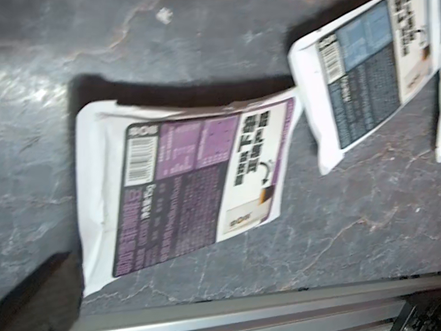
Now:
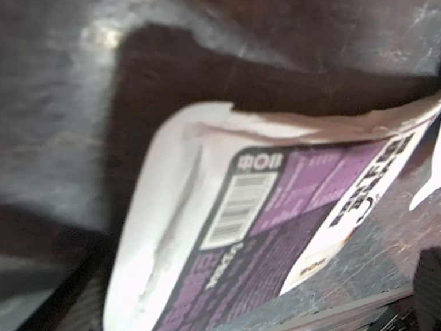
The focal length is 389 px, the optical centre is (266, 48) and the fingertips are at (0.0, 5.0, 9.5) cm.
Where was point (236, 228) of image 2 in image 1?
[143, 172]
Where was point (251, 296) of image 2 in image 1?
[190, 237]
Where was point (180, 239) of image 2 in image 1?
[111, 181]
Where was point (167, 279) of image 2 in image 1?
[112, 208]
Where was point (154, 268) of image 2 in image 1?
[103, 202]
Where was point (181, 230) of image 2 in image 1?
[110, 175]
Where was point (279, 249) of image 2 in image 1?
[194, 197]
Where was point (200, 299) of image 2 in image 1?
[142, 227]
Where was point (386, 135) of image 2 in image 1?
[234, 111]
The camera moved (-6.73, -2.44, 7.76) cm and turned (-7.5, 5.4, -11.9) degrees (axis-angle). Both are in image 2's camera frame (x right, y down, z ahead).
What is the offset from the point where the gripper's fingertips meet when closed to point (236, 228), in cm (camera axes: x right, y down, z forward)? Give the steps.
In image 1: (143, 172)
Lens distortion: small
With the camera's turn undone = (143, 172) rotated by (7.5, -5.4, 11.9) degrees = (87, 90)
Disparity in x = 87 - 236 = -149 px
Pixels from centre = 87 - 266 = -179 px
Depth = (focal length * move right - pixels from centre * move ahead) / disparity = (389 * (-6.73) - (-179) * 7.76) / (-149) = (-2617.97 - (-1389.04)) / (-149) = -1228.93 / (-149) = 8.2 cm
Right of the camera: about -0.6 cm
Down from the camera: about 3.6 cm
From the fingertips = (right, down, depth) - fingertips = (-0.6, 3.6, 8.2) - (0.0, 5.0, 9.5) = (-0.6, -1.4, -1.3) cm
Between the fingers? no
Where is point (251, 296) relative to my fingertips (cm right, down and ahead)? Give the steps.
In image 1: (190, 237)
Lens distortion: small
With the camera's turn undone = (190, 237) rotated by (7.5, -5.4, 11.9) degrees = (124, 159)
Disparity in y = 159 - 296 = -137 px
Pixels from centre = 159 - 48 = 111 px
Depth = (focal length * move down - pixels from centre * move ahead) / disparity = (389 * (-2.44) - 111 * 7.76) / (-137) = (-949.16 - 861.36) / (-137) = -1810.52 / (-137) = 13.2 cm
Right of the camera: about -0.5 cm
Down from the camera: about 7.9 cm
From the fingertips = (right, down, depth) - fingertips = (-0.5, 7.9, 13.2) - (0.0, 5.0, 9.5) = (-0.5, 2.9, 3.7) cm
Between the fingers? no
